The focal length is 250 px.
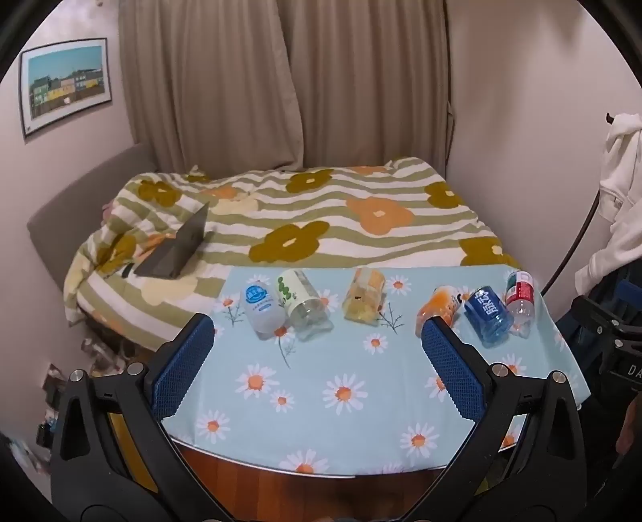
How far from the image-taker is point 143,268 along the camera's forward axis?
824mm

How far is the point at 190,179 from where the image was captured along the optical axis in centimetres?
154.0

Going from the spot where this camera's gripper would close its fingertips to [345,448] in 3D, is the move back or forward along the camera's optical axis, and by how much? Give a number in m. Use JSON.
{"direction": "forward", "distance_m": 0.111}

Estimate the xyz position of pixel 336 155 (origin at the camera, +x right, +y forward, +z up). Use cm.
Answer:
(11.2, 157.6, 59.8)

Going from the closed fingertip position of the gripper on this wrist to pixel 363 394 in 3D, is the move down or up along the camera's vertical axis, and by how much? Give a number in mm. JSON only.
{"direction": "down", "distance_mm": 180}

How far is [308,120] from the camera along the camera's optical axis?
1405 millimetres

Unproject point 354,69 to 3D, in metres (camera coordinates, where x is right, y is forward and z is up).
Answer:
(0.212, 1.222, 1.072)

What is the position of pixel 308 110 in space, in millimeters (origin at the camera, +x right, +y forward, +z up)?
(-67, 1361, 832)

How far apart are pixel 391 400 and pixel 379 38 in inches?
67.99

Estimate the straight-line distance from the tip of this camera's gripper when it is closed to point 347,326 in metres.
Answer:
0.302

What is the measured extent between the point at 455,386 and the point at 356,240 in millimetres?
814

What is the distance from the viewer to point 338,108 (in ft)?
4.530

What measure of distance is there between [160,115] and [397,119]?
1.621m

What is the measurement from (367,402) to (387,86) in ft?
5.383

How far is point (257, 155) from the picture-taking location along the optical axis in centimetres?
151.7

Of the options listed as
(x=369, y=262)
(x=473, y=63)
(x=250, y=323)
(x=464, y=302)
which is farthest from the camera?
(x=473, y=63)

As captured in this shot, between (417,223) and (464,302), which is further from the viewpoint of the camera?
(417,223)

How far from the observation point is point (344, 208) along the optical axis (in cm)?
102.1

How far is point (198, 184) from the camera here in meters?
1.455

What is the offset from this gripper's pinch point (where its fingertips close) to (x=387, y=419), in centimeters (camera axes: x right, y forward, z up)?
(9.4, 14.0, -20.5)

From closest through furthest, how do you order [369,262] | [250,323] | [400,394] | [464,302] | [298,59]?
[400,394] < [250,323] < [464,302] < [369,262] < [298,59]

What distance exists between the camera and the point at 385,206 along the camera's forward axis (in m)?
1.074

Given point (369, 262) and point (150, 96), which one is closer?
point (369, 262)

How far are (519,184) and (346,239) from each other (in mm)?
798

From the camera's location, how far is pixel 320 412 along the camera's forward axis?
288mm

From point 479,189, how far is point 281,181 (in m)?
1.115

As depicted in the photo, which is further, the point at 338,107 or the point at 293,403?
the point at 338,107
